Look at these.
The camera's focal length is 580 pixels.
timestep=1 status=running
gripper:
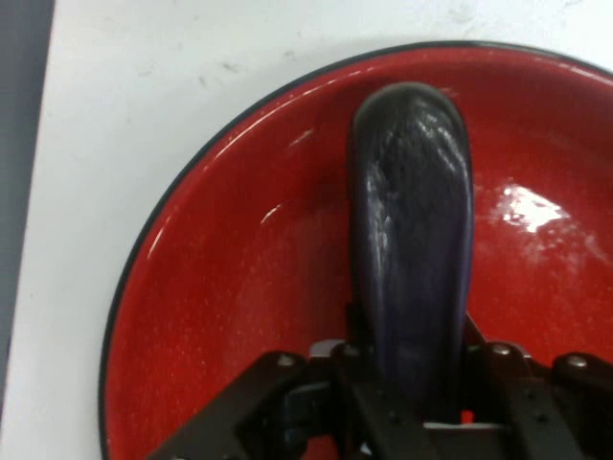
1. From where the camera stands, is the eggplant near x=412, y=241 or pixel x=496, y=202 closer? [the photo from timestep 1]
That would be the eggplant near x=412, y=241.
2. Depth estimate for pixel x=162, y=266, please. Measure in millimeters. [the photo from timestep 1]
Roughly 221 mm from the viewpoint.
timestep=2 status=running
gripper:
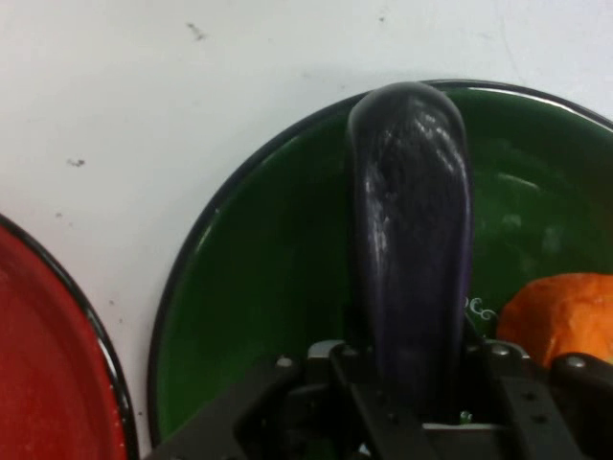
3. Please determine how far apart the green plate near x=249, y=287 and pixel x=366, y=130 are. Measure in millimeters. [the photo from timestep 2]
Looks like 105 mm.
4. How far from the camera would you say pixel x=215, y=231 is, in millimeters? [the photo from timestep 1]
Roughly 232 mm from the viewpoint.
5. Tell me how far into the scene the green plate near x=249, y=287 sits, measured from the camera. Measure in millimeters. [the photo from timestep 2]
Depth: 238 mm.
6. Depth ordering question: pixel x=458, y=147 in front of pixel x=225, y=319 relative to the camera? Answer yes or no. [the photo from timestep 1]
Yes.
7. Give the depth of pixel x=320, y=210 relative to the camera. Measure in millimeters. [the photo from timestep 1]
Close to 240 mm.
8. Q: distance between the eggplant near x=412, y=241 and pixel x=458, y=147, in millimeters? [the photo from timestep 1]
About 28 mm.
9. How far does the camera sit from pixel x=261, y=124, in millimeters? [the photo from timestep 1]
217 mm.
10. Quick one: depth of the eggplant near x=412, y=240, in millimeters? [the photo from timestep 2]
It's about 154 mm away.
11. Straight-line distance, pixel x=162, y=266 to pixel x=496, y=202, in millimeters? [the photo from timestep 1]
Just about 134 mm.
